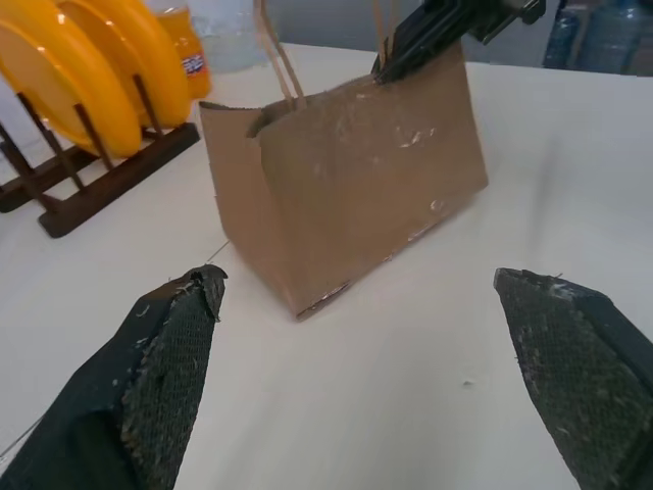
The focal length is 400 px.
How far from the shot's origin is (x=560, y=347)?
0.248 ft

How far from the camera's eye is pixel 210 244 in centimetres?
36.6

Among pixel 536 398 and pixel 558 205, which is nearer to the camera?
pixel 536 398

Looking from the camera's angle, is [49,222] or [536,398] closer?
[536,398]

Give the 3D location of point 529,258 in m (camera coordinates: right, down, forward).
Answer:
(0.154, 0.007, 0.304)

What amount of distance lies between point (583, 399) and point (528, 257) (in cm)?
25.8

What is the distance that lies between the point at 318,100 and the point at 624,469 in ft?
0.740

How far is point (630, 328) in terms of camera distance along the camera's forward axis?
6.5cm

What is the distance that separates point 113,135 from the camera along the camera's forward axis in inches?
16.52

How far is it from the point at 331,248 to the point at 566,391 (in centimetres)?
20.9

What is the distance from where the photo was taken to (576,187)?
35.9cm

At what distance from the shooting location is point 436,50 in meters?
0.262

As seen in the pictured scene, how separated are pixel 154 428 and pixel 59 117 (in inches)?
20.33

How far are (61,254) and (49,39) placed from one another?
0.632ft

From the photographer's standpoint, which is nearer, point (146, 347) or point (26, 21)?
point (146, 347)

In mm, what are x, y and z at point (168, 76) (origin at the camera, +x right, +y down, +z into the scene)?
(-167, -186, 430)

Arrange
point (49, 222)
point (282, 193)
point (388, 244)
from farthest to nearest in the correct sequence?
point (49, 222)
point (388, 244)
point (282, 193)

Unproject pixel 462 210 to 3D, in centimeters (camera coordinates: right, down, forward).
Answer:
(12.0, -3.4, 35.2)

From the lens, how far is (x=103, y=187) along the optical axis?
432mm

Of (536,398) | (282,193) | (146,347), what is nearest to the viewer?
(146,347)

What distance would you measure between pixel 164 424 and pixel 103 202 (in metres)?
0.425

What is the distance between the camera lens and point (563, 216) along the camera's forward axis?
1.089 feet

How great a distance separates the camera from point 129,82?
463 mm
